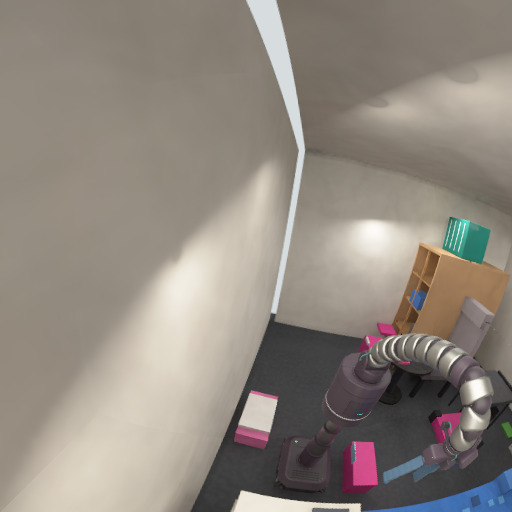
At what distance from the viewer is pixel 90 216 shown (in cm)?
24.0

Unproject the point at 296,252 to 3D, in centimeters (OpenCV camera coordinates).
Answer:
(59.3, -5.1, 337.5)

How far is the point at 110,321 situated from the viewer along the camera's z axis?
1.002 feet

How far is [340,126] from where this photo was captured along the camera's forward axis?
5.244 ft

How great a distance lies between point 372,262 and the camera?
10.312 feet

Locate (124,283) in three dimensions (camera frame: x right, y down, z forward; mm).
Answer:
(-211, 44, 331)

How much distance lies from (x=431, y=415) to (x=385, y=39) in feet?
11.029

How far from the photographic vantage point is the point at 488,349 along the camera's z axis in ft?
8.078

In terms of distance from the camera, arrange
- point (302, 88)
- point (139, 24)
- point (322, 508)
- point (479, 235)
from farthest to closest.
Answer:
point (479, 235) → point (302, 88) → point (322, 508) → point (139, 24)

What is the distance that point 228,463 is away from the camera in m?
1.392

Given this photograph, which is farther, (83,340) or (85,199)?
(83,340)

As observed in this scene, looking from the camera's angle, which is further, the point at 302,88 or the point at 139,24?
the point at 302,88

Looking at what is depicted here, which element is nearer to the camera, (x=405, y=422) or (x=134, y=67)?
(x=134, y=67)

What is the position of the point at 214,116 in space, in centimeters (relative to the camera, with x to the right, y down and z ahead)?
(-10.2, -34.2, 49.4)

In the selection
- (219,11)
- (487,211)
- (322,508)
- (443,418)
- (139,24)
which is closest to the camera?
(139,24)

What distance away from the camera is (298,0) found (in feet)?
1.236

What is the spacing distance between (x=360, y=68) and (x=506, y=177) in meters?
1.729

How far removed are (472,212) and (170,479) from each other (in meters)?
4.525

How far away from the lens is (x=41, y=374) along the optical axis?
0.170 metres

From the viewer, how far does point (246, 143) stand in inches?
30.72

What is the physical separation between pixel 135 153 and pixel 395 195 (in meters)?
3.399

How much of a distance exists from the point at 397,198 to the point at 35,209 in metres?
3.563

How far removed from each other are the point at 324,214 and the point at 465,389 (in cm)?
298.8
